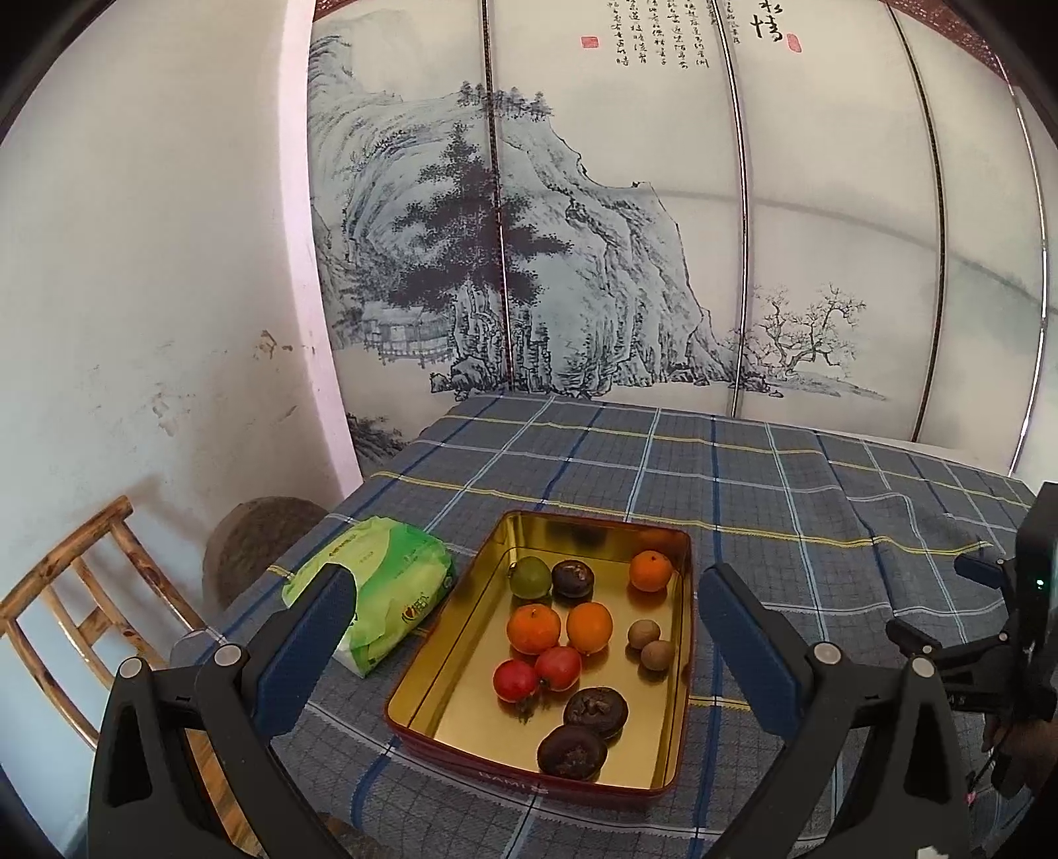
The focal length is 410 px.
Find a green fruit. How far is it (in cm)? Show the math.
Position in the image: (530, 577)
Endpoints: (509, 577), (551, 577)
Span in the image = 551 − 509 = 42 px
Physical span ≈ 3.6 cm
Depth = focal length × physical span / span in the image = 410 × 3.6 / 42 = 35.1 cm
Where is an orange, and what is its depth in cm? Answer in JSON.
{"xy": [589, 624], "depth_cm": 28.1}
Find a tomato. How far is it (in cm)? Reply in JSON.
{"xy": [556, 666], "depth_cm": 25.1}
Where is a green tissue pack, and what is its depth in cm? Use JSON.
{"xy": [402, 567], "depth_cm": 32.2}
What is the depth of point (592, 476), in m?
0.533
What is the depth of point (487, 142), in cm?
65.1
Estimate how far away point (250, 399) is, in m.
0.831
